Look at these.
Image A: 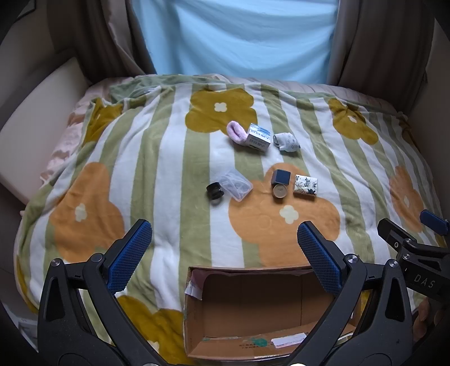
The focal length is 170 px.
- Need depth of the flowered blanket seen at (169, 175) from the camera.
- 425 mm
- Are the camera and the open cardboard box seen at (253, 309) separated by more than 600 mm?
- No
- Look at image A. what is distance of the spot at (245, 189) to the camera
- 428 mm
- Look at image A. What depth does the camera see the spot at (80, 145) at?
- 434 mm
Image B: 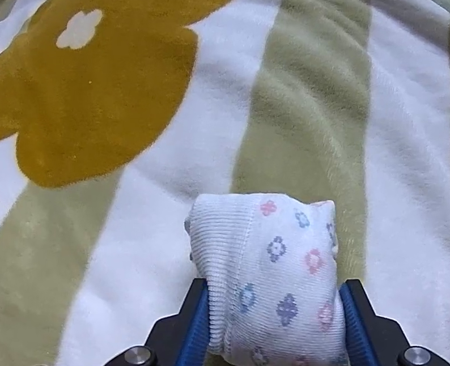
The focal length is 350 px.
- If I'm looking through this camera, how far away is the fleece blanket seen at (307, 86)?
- 203 mm
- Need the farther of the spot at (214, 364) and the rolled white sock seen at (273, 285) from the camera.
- The spot at (214, 364)
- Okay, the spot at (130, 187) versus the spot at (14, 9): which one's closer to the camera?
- The spot at (130, 187)
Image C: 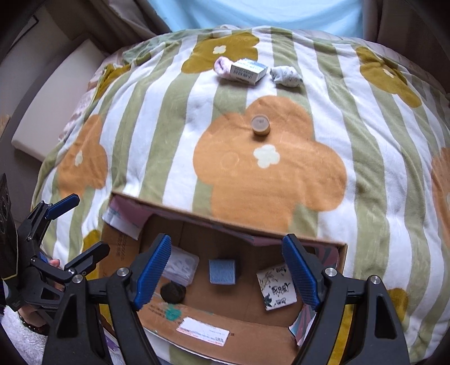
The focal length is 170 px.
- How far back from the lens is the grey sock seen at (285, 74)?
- 295 mm
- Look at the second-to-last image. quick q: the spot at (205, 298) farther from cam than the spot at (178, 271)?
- No
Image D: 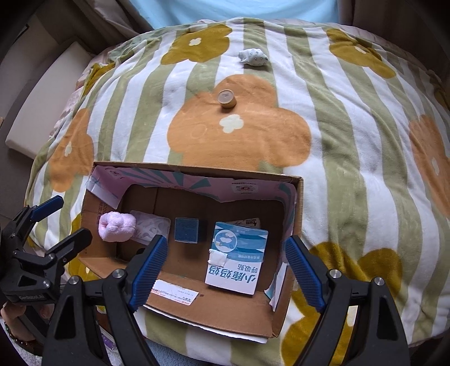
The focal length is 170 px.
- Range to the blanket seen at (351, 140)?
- 233 mm
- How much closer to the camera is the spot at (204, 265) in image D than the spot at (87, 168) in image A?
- 131 mm
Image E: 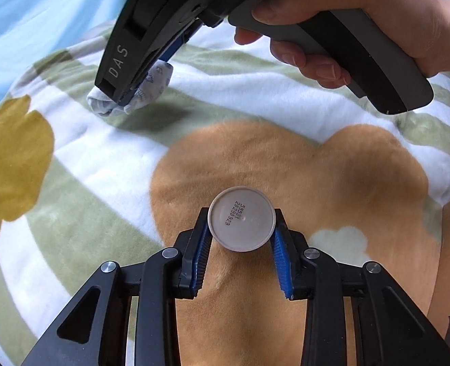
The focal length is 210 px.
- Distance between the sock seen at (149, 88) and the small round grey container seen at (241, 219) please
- 129 mm
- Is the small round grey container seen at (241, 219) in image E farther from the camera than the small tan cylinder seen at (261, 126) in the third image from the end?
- No
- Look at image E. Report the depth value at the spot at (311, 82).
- 196 mm
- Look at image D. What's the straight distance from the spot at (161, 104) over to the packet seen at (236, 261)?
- 395 mm
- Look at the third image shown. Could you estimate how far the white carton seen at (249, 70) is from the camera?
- 304 mm
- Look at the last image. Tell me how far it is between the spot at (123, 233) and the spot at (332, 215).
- 146 mm
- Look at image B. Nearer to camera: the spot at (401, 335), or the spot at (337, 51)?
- The spot at (401, 335)
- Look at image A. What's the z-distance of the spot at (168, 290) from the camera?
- 292 mm
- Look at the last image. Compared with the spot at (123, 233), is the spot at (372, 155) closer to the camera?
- No
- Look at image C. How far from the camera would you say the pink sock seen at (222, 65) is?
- 337 mm
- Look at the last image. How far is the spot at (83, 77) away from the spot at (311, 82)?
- 306 mm
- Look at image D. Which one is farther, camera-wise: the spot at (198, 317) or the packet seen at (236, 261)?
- The packet seen at (236, 261)
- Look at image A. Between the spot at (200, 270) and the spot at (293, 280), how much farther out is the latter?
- 54 mm
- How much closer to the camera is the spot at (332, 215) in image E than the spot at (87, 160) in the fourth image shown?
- 254 mm
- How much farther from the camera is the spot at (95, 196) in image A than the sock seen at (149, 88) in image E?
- 200 mm
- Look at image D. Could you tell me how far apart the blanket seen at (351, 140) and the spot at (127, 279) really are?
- 343 mm
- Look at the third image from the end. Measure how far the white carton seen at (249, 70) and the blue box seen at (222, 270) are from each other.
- 386 mm
